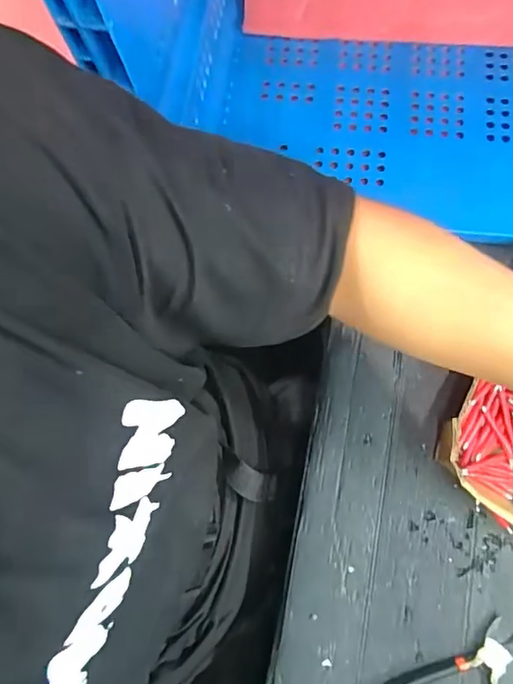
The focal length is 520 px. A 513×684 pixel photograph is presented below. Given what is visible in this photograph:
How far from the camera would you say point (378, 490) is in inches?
16.80

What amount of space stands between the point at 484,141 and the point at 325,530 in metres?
0.39

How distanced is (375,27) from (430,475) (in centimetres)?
47.4

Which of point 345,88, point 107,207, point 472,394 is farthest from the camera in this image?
point 345,88

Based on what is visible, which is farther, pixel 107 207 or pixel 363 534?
pixel 363 534

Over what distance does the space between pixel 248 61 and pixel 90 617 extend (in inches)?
19.99

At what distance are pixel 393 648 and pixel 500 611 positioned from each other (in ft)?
0.30

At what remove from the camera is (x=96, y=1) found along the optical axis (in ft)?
1.02

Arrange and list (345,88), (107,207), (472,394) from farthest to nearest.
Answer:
(345,88), (472,394), (107,207)

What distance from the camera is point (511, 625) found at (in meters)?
0.38

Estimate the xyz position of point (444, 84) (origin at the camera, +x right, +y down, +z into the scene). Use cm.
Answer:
(19.2, -25.7, 50.2)

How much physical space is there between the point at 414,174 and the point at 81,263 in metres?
0.39

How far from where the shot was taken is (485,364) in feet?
0.94

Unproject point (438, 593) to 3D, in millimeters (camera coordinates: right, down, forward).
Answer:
(152, 206, 400)

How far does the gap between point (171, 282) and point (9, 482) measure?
94 millimetres

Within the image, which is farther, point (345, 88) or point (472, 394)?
point (345, 88)

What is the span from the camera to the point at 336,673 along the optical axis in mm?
400

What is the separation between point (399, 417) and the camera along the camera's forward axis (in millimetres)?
441

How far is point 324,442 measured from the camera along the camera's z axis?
44.7 cm

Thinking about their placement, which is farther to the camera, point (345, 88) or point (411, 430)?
point (345, 88)

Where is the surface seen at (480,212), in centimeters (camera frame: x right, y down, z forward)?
(21.2, -12.0, 45.7)

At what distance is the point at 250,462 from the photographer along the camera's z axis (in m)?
0.44

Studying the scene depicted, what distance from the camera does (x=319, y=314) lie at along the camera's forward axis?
12.25 inches
